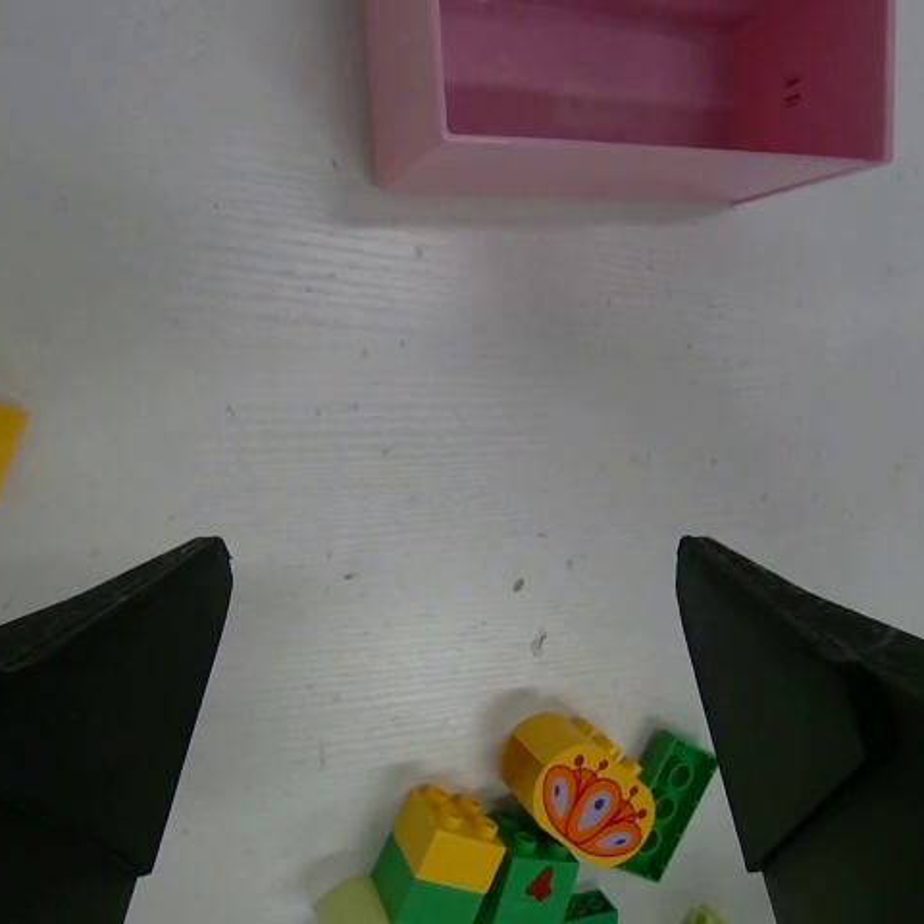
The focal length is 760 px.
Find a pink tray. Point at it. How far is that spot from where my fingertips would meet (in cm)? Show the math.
Where the fingertips would meet: pixel (447, 555), depth: about 14.9 cm
Pink tray: pixel (713, 101), depth: about 31.3 cm
Forward = object depth - fingertip depth = 31.3 - 14.9 = 16.4 cm
Right of the fingertips: about 10.5 cm
Down from the fingertips: about -17.2 cm
Straight-line distance = sqrt(forward^2 + right^2 + down^2) = sqrt(16.4^2 + 10.5^2 + (-17.2)^2) = 26.0 cm
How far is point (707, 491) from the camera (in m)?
0.34
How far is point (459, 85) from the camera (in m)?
0.27
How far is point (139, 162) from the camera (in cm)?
23.9
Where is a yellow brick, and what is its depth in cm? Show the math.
Location: (447, 838)
Edges: (395, 823), (502, 853)
Apparent span = sqrt((502 - 395)^2 + (853 - 823)^2) = 111 px
Physical span: about 4.4 cm
Distance = focal length * physical span / apparent span = 760 * 4.4 / 111 = 30.1 cm
